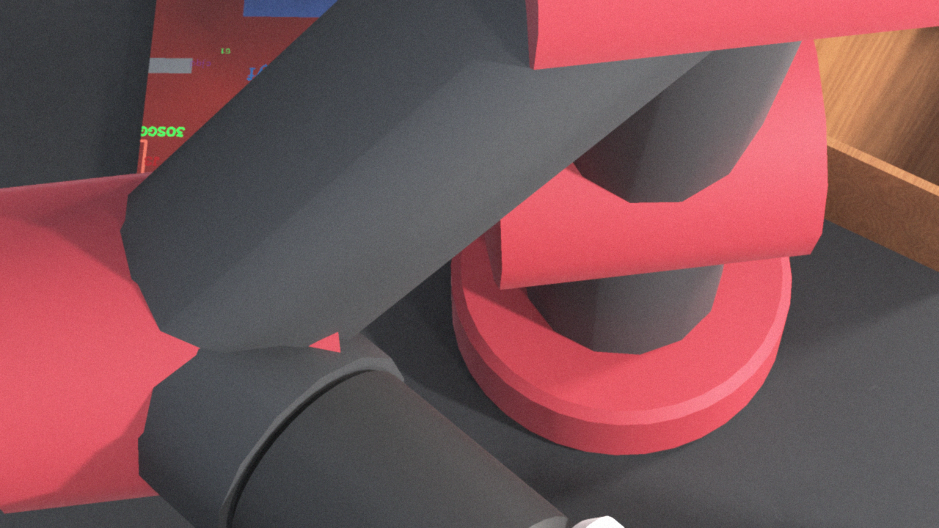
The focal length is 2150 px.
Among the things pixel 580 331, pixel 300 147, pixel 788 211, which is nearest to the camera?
pixel 300 147

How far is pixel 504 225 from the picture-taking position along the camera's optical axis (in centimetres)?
72.2

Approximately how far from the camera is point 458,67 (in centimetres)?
57.1

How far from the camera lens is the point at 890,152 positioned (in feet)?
3.013

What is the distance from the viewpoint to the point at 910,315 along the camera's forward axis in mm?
882

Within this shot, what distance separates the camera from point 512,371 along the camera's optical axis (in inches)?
32.69

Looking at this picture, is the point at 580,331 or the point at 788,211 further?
the point at 580,331

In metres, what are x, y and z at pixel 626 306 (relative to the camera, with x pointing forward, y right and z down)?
(0.802, 0.059, 0.016)

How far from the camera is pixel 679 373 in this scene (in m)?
0.830

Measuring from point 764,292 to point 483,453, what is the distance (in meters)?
0.242

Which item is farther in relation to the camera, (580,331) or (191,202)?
(580,331)

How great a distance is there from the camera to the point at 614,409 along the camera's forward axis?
82.2cm

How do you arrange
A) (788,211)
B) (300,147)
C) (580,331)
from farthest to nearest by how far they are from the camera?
(580,331) → (788,211) → (300,147)

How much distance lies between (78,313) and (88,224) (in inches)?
1.17

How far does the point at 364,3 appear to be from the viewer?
59.2 cm

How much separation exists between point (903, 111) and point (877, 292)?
90 millimetres

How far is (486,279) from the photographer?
33.49 inches

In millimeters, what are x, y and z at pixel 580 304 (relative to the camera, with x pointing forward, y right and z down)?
(810, 42, 15)

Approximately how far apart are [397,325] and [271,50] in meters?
0.143

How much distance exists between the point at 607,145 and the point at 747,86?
0.214 ft

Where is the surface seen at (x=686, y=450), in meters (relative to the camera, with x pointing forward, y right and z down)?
(0.852, 0.086, 0.074)
